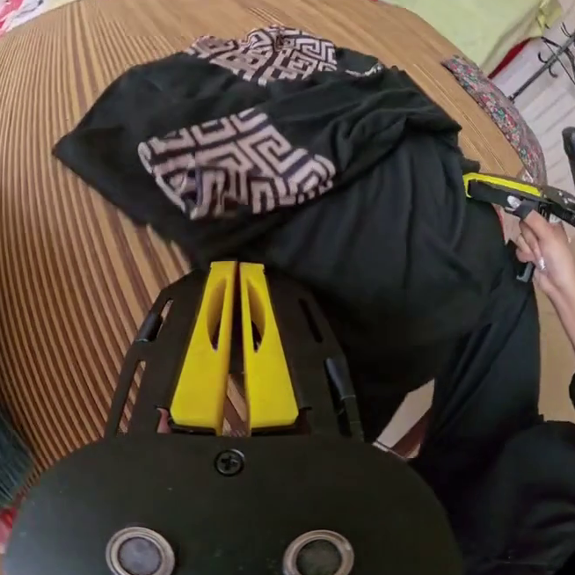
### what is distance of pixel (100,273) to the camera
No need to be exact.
roughly 0.15 m

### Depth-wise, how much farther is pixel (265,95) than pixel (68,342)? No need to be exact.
roughly 0.08 m

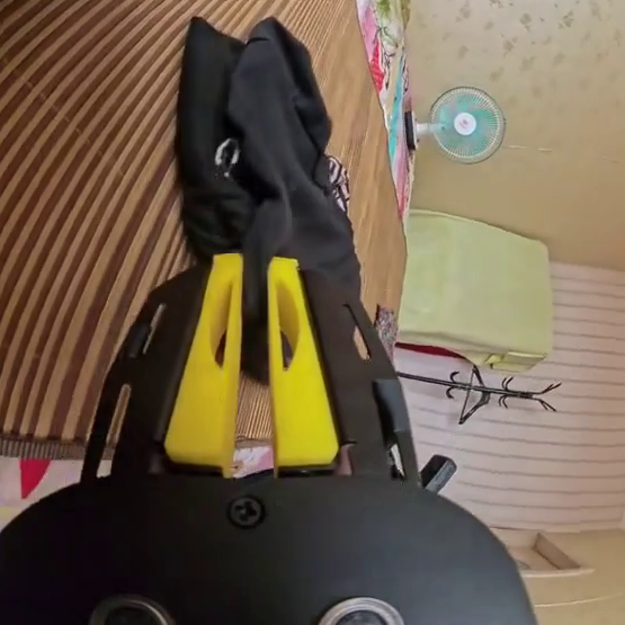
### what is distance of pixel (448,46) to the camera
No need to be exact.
roughly 1.12 m

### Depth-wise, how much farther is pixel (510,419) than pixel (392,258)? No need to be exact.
roughly 1.12 m

